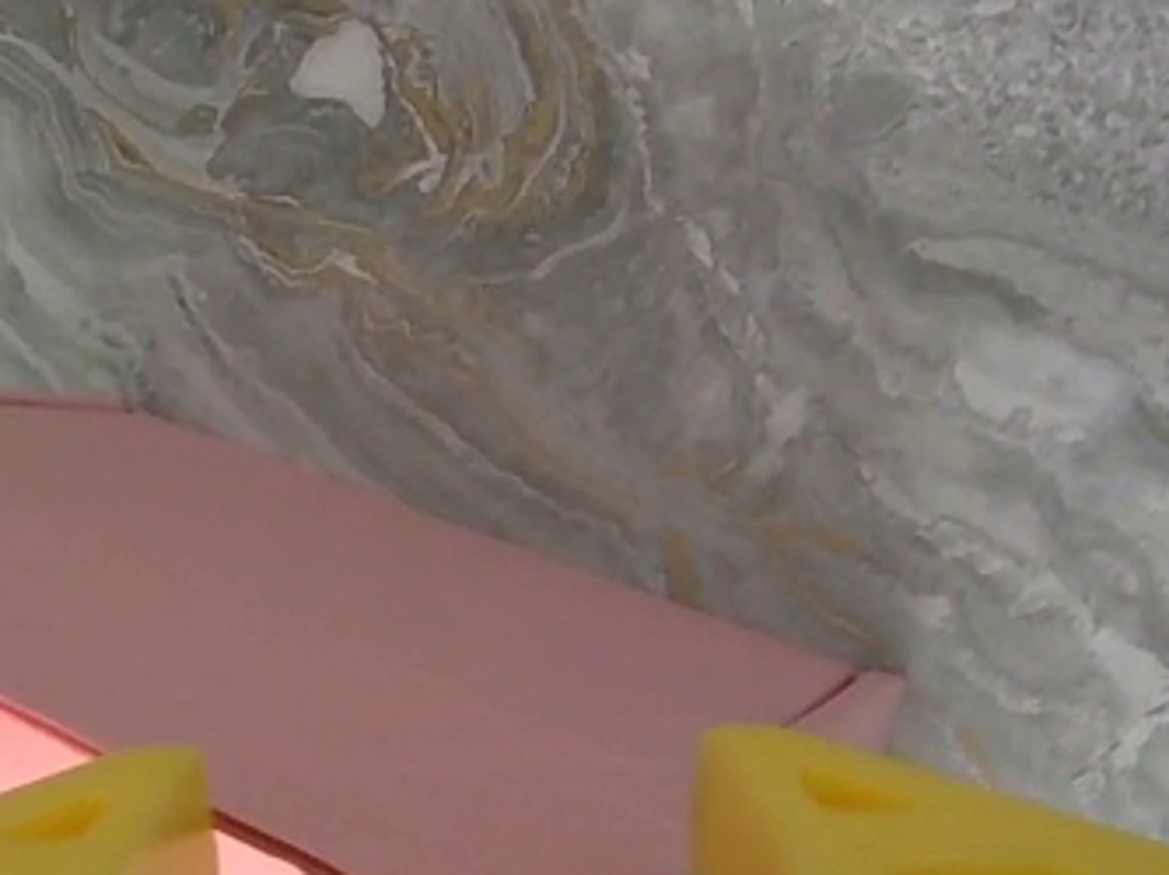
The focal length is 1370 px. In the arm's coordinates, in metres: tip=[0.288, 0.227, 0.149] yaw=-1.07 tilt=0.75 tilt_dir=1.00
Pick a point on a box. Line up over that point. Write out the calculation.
Box: at (292, 631)
Going straight down, the gripper lands at: (587, 744)
Gap right in the image ≈ -0.038 m
Gap up in the image ≈ 0.008 m
Image right, in the arm's axes = (cos(yaw), sin(yaw)) = (cos(-1.07), sin(-1.07)) = (0.480, -0.877)
Image up, in the arm's axes = (-sin(yaw), cos(yaw)) = (0.877, 0.480)
Move = gap right × image right + gap up × image up = -0.038 × (0.480, -0.877) + 0.008 × (0.877, 0.480) = (-0.011, 0.037) m
Target = tip + move = (0.288, 0.227) + (-0.011, 0.037) = (0.277, 0.264) m
Length of the move = √((-0.011)² + 0.037²) = 0.039 m
Lined up to begin with (within 0.02 m)? 0.039 ≥ 0.02, so no
